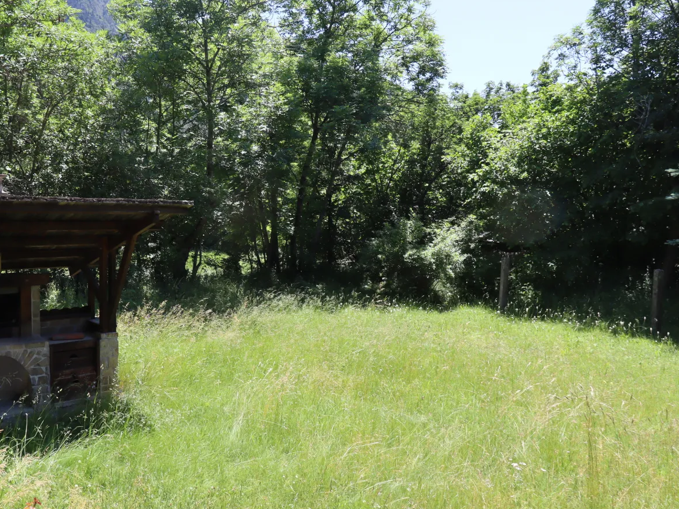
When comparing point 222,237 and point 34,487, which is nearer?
point 34,487

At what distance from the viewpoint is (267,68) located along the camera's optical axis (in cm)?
1801

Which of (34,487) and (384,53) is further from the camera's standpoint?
(384,53)

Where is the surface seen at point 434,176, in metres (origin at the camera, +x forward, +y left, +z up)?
(21.96, -3.55, 3.10)

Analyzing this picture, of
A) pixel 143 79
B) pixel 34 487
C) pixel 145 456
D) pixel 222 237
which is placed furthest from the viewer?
pixel 222 237

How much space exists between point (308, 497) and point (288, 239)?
16.6m

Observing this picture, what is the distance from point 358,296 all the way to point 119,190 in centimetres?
824

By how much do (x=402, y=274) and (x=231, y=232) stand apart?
613 centimetres

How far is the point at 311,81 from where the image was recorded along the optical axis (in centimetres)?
1801

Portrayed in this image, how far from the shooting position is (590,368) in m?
9.18

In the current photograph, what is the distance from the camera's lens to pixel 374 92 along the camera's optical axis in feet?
60.8

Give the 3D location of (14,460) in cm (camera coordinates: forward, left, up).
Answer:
(448, 309, -197)

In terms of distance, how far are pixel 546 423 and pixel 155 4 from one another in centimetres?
1587

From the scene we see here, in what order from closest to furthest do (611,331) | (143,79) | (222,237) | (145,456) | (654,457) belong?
(145,456) < (654,457) < (611,331) < (143,79) < (222,237)

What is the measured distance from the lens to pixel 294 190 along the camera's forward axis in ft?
65.6

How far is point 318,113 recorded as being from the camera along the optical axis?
1863 cm

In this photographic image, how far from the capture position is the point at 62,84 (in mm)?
14100

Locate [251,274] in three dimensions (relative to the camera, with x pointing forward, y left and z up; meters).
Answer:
(19.47, 3.40, -0.74)

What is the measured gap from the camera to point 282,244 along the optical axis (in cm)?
2144

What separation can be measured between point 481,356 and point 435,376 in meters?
1.48

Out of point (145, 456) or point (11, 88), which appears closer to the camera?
point (145, 456)

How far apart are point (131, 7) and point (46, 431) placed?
52.2 ft

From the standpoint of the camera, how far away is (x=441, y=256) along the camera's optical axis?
16935mm
